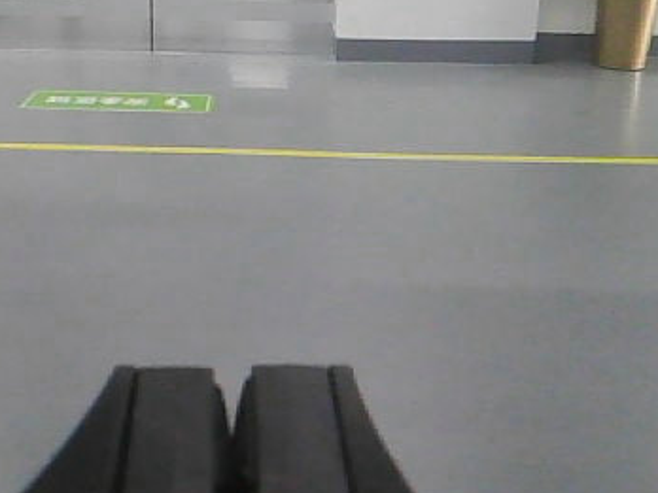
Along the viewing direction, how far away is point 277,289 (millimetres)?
2182
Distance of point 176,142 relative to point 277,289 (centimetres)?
113.8
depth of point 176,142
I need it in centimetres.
314.7
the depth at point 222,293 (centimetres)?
215.5
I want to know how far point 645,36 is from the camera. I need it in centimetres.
442.8
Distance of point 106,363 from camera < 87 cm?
No.
